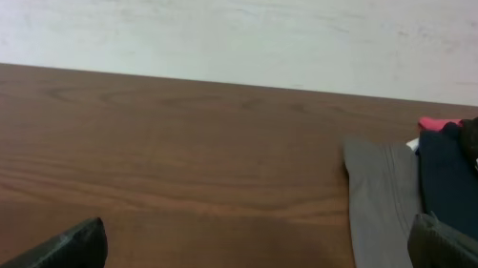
Which direction, right or left, would a camera pan that heads toward the cloth at pixel (382, 164)?
Answer:
right
After a vertical flip of this frame, where would the cloth at pixel (382, 164) appear: left or right?
Answer:
right
If you ran np.fliplr on the photo, which side would the black fabric at pixel (460, 200) appear on, right or left?
Answer:
left
On a centred gripper, which side is a bumper pad against the black fabric at pixel (460, 200) least needed, left or right?
Answer:
left
